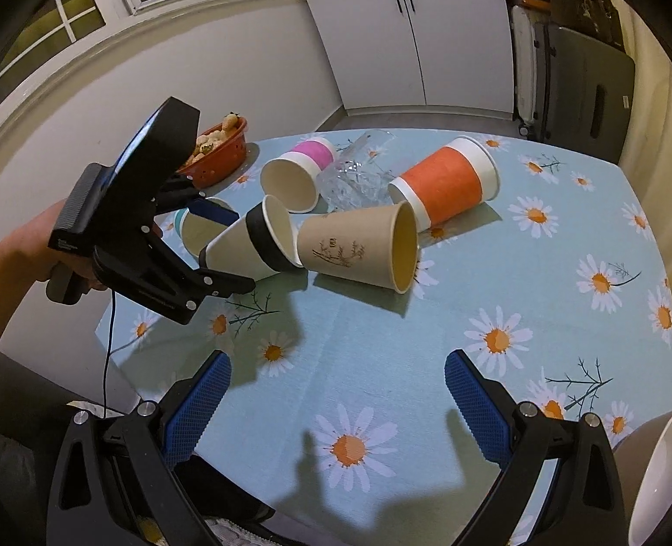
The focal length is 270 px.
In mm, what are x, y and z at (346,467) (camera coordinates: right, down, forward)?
(7, 134, 149)

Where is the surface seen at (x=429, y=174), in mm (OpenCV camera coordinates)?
(81, -86, 212)

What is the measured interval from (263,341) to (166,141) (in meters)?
0.181

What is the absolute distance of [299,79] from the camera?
1.085m

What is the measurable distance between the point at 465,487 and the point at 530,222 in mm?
246

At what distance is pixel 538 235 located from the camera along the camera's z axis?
0.207 metres

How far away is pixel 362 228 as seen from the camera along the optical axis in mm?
188

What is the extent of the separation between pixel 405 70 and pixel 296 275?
1450 millimetres

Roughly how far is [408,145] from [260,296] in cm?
28.9

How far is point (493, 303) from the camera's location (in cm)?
18.8

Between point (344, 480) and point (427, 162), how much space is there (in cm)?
26.7

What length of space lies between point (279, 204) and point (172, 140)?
15.1 cm

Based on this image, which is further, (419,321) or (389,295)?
(389,295)

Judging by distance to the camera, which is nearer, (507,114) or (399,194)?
(399,194)

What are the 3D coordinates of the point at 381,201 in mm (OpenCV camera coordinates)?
(43, -69, 249)

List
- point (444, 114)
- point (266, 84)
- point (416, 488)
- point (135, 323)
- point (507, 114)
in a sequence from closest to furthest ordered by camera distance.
point (416, 488) < point (135, 323) < point (266, 84) < point (507, 114) < point (444, 114)

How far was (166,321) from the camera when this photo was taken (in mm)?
283

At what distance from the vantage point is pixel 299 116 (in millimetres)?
1174

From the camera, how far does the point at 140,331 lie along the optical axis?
0.288 meters

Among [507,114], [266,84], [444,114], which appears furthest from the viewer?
[444,114]

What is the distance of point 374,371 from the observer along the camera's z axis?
0.187 m

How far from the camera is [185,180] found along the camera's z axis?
0.731 ft

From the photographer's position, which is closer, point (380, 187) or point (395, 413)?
point (395, 413)
